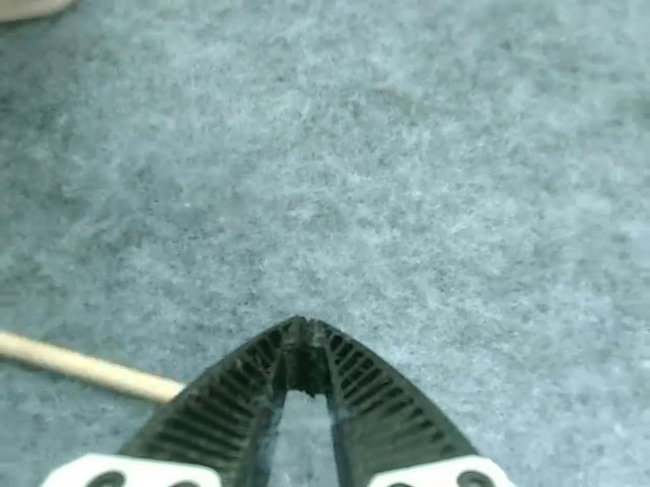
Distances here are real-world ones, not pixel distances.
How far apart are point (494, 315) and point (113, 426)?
0.116 m

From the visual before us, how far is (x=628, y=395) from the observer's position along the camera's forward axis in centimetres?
13.5

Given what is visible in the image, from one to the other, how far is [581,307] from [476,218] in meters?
0.041

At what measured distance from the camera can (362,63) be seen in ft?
0.501

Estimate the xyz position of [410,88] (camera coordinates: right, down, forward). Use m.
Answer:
(0.025, -0.051, 0.151)

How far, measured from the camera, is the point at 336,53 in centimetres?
15.3

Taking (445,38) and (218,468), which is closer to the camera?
(218,468)

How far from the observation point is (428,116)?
0.150 meters

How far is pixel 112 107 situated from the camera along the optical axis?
14.9 cm

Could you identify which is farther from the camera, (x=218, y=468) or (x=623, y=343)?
(x=623, y=343)

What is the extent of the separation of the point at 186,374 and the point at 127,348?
0.019 metres

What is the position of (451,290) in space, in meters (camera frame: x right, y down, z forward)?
(0.035, 0.014, 0.141)

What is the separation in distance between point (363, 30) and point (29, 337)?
0.466 feet

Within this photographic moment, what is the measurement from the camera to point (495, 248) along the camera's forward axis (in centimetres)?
14.3

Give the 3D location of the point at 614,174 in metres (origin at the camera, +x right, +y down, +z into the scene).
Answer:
(0.090, -0.022, 0.148)

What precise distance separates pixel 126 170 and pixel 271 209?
48 millimetres

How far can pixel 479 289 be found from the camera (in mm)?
141

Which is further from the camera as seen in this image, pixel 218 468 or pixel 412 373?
pixel 412 373

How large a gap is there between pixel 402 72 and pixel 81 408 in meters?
0.142

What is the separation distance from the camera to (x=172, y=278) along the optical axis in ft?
0.456

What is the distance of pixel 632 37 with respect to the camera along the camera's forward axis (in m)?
0.157
